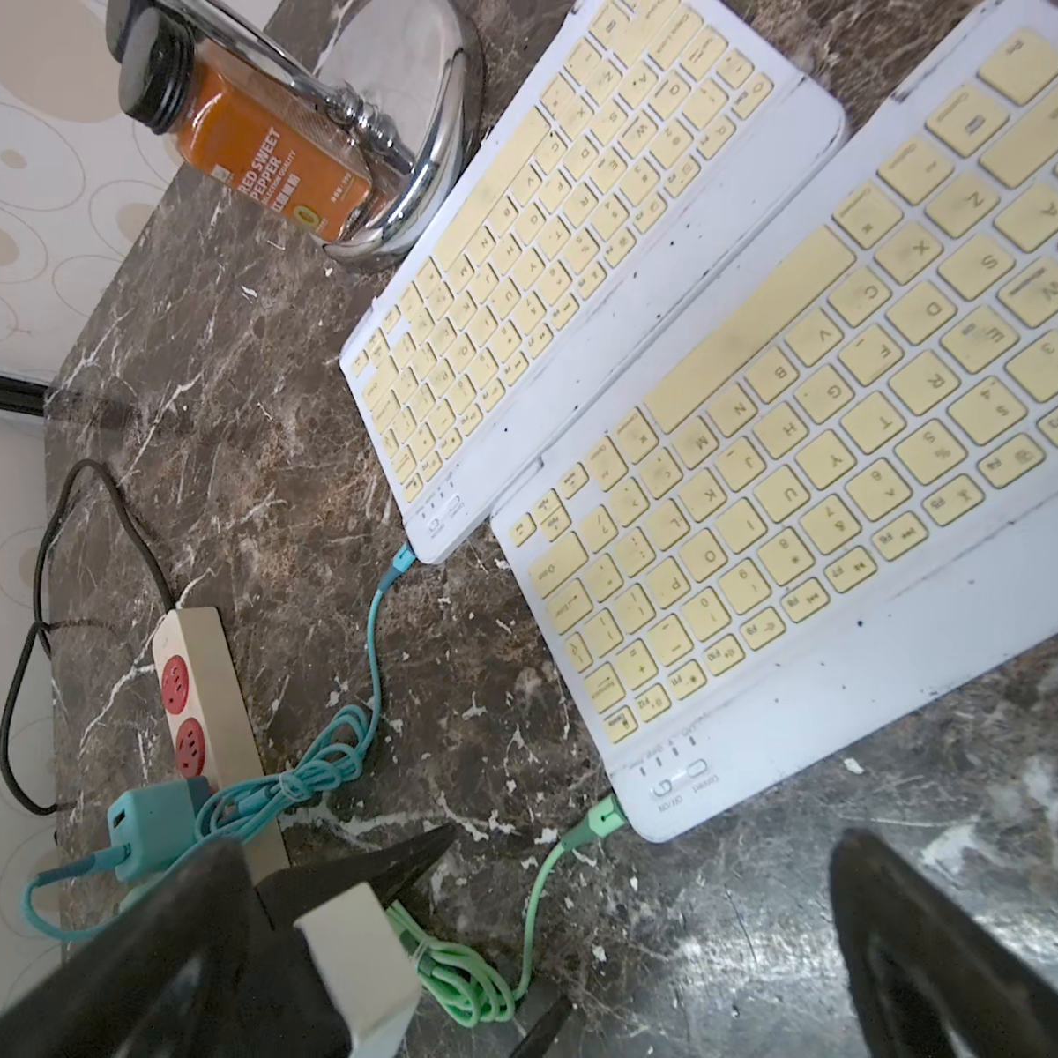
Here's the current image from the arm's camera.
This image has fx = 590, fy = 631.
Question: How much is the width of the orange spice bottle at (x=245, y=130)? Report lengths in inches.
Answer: 1.9

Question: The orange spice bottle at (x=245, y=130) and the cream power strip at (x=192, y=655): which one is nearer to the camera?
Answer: orange spice bottle

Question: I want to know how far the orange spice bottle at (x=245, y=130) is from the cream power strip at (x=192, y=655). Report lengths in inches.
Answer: 12.0

